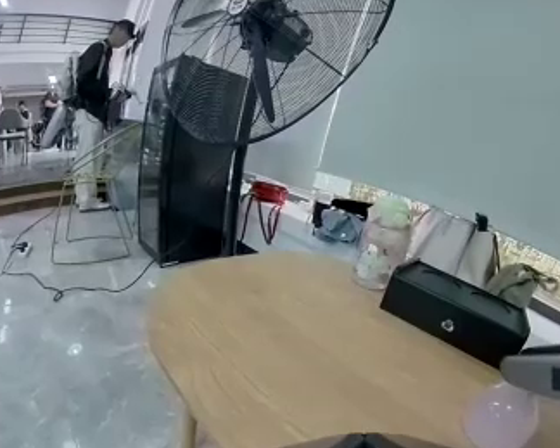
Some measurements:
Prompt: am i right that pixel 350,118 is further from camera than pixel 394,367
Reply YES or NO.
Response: YES.

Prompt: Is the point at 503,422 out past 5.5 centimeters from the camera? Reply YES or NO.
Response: YES.

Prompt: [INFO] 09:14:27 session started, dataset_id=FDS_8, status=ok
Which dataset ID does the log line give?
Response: The log line gives the dataset ID as FDS_8.

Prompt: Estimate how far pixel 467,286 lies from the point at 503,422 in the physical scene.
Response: The distance separating the point at 503,422 and pixel 467,286 is roughly 31.9 centimeters.

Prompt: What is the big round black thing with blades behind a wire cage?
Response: A large fan

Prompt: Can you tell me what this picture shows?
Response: It shows a light wooden table with a black box and a jar on it, in a room with a large fan, some bags by the wall and a person standing in the background.

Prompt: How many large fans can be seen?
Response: Just one

